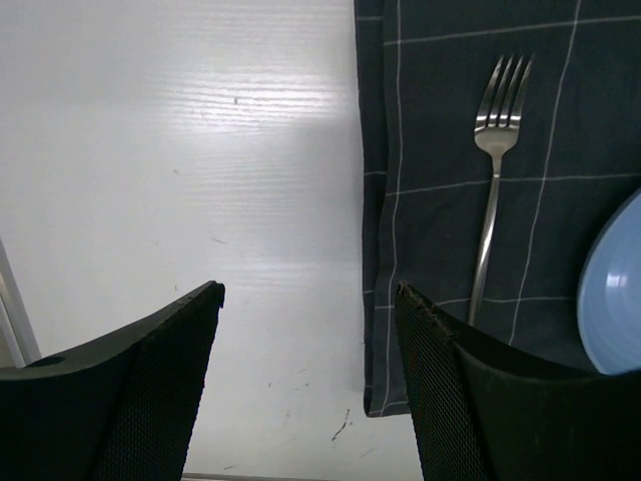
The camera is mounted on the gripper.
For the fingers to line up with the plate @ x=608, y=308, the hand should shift 20.9cm right.
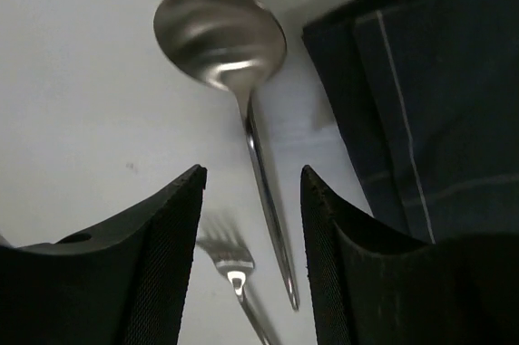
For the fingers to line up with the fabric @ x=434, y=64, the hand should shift 6.8cm right.
